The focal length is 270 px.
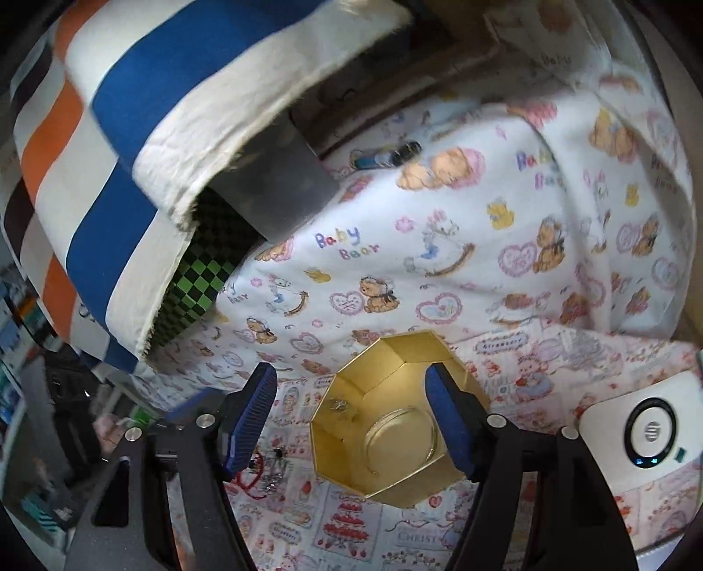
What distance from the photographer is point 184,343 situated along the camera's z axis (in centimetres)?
32.5

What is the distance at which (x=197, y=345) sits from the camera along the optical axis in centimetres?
31.9

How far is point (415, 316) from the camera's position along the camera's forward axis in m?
0.206

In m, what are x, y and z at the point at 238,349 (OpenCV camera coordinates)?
(-0.136, 0.064, 0.298)

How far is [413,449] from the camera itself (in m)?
0.159

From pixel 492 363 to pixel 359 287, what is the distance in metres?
0.116

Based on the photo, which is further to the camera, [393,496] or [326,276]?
[326,276]

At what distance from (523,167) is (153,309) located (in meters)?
0.282

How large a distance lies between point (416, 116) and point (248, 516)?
1.322 feet

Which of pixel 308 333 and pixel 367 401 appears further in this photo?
pixel 308 333

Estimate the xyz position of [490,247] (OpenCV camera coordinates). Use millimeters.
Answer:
(83, -29, 144)

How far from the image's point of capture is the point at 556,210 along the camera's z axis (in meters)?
0.120

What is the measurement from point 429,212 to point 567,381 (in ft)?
0.464

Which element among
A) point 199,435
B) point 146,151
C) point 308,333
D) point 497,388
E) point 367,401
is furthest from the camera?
point 308,333

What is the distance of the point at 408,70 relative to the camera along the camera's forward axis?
0.176 m

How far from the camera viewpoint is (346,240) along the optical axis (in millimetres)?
162

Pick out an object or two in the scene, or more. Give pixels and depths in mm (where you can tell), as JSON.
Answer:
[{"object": "clear bangle", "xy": [402, 435]}, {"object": "bear-print blanket", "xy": [440, 246], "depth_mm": 151}, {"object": "open gold octagonal box", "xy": [409, 352], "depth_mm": 212}, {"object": "round display", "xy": [650, 433]}, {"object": "red cord", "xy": [260, 468]}, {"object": "grey block", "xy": [281, 189], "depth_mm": 177}]

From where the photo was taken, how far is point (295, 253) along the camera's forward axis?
0.593ft
